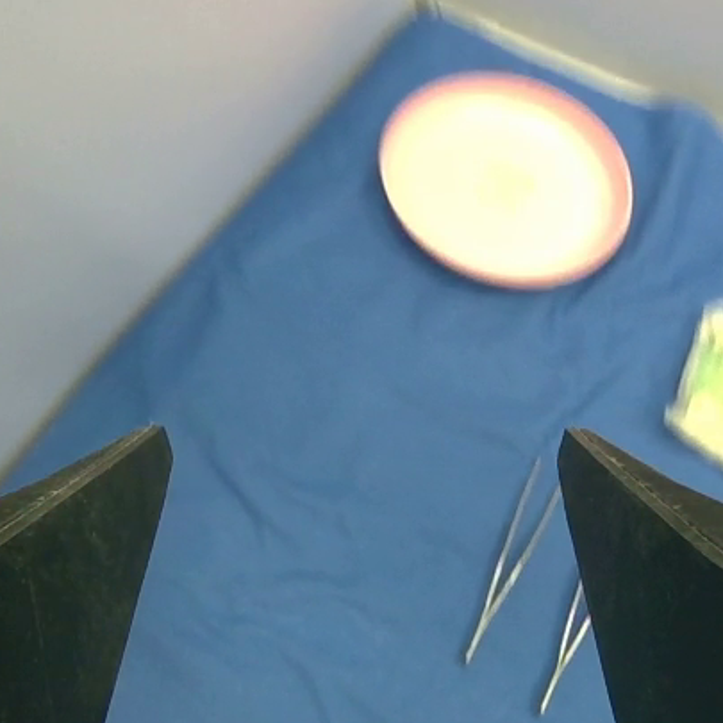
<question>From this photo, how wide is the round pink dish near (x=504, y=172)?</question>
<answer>Roughly 20.0 cm.</answer>
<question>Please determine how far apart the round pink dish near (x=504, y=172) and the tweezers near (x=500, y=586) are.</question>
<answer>Roughly 33.3 cm.</answer>
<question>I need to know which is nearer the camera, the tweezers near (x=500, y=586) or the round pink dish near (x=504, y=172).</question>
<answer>The tweezers.</answer>
